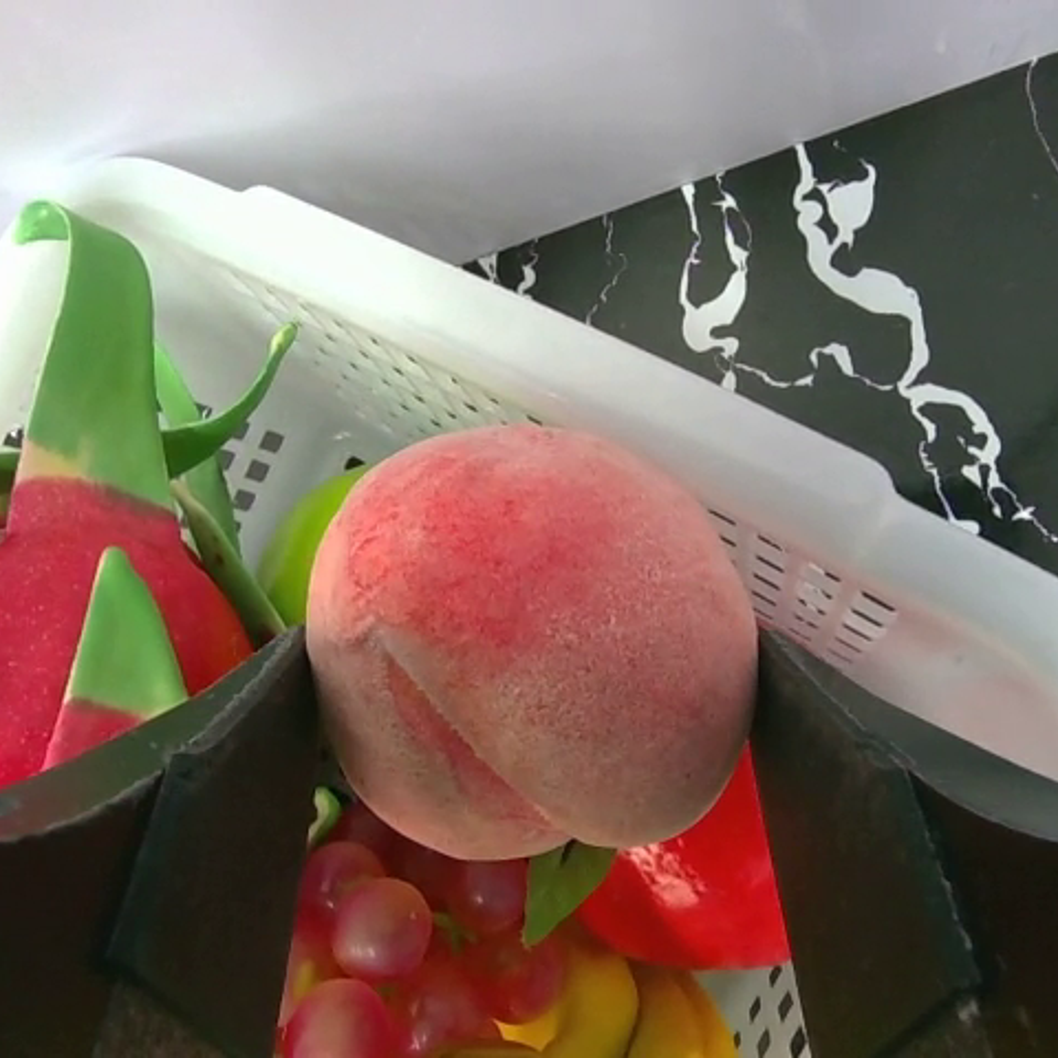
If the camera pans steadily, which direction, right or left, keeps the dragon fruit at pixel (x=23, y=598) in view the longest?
Left.
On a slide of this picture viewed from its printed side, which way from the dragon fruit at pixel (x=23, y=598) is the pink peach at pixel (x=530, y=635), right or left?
Right.
